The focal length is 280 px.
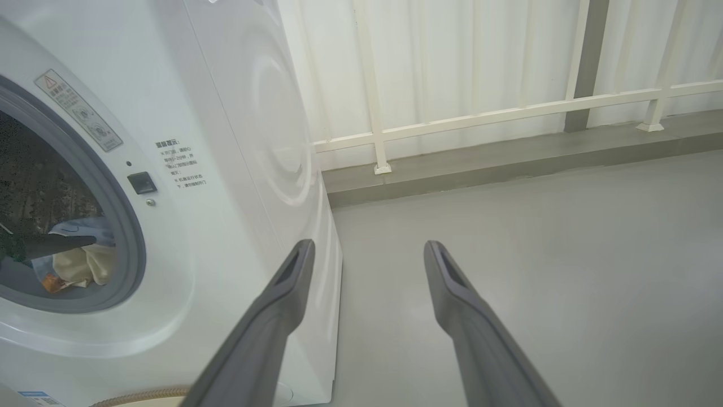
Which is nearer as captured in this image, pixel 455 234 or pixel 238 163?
pixel 238 163

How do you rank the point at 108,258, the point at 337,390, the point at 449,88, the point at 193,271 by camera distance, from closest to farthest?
the point at 193,271 → the point at 108,258 → the point at 337,390 → the point at 449,88

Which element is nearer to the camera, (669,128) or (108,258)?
(108,258)

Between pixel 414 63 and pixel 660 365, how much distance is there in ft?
3.778

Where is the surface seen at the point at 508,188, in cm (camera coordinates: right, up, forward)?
(57.1, 14.6, 106.2)

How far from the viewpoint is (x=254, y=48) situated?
15.13 inches

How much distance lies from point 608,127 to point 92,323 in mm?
1853

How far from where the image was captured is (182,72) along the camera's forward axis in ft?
0.732

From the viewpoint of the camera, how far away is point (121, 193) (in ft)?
0.961

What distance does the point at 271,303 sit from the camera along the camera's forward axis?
0.076 metres

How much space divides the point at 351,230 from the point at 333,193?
22.0 cm

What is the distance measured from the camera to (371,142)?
117.9cm

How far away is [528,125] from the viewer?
126.9 centimetres

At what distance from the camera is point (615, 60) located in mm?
1069

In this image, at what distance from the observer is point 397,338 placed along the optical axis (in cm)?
61.0

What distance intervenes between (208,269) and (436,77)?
1.150m

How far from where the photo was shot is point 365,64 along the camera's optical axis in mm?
1027

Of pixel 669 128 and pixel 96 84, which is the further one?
pixel 669 128

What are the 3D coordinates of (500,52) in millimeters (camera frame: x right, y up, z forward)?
(548, 681, 1061)

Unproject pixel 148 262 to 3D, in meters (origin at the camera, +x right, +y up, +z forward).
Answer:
(-0.266, -0.045, 0.342)

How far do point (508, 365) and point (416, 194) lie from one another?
3.677 feet

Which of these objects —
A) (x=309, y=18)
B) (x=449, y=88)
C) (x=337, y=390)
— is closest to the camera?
(x=337, y=390)

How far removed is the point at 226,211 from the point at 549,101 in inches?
53.89
